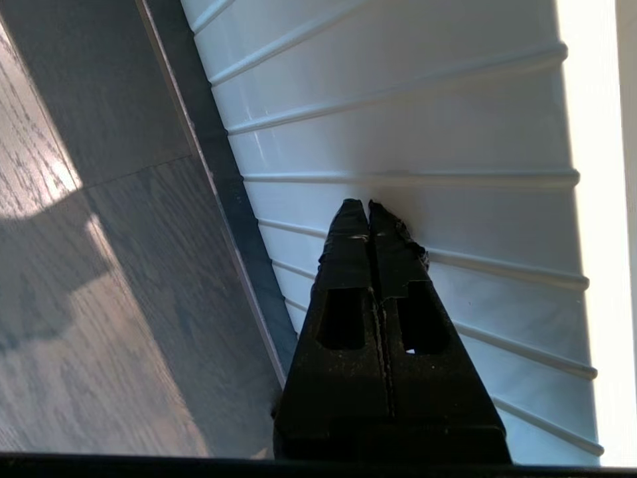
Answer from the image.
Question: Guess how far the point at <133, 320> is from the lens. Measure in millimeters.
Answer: approximately 433 mm

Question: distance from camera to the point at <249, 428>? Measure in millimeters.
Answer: approximately 519 mm

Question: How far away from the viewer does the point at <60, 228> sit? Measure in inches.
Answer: approximately 15 in

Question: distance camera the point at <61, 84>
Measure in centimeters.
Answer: approximately 38 cm

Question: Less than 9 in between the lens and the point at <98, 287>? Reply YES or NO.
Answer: NO

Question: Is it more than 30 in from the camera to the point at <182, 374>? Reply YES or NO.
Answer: NO

